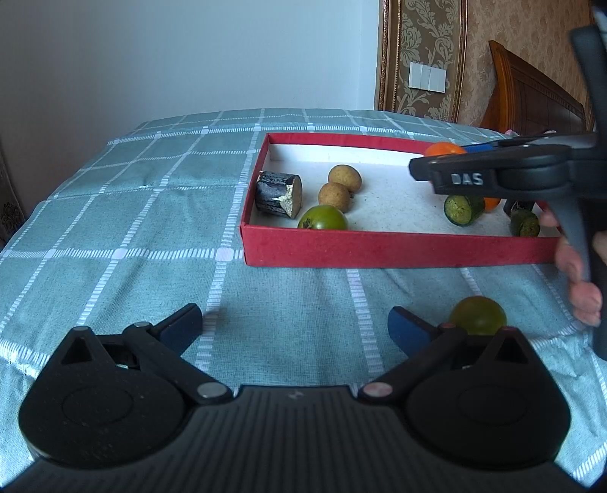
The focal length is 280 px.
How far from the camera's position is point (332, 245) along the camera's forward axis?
0.17 metres

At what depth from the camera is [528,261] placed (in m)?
0.18

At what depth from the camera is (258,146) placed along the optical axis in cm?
38.1

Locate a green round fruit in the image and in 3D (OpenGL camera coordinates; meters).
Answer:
(323, 219), at (0.018, 0.012, -0.176)

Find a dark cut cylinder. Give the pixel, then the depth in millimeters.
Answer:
(278, 193), 209 millimeters

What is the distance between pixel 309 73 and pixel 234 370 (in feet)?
2.75

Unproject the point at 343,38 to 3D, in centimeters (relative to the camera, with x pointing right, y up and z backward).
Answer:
(14.7, 61.7, -69.8)

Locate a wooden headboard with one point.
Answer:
(531, 94)

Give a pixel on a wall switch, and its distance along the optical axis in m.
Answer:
(426,77), 0.764 m

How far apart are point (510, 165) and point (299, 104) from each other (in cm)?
80.1

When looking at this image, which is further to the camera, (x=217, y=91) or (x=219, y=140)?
(x=217, y=91)

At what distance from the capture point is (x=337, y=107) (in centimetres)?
83.6

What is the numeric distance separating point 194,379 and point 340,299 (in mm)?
118

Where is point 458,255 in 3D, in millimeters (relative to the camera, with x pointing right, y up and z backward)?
(116, -11, -177)

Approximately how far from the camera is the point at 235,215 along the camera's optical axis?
0.790 feet

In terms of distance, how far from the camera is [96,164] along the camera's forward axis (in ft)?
1.19

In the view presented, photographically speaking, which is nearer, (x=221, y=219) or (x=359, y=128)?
(x=221, y=219)

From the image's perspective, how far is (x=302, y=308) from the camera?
0.531ft

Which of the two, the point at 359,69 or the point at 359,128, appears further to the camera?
the point at 359,69

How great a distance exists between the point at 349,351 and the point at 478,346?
73mm

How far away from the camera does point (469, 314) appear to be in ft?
0.41

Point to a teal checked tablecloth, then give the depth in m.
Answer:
(132,197), 0.264 m
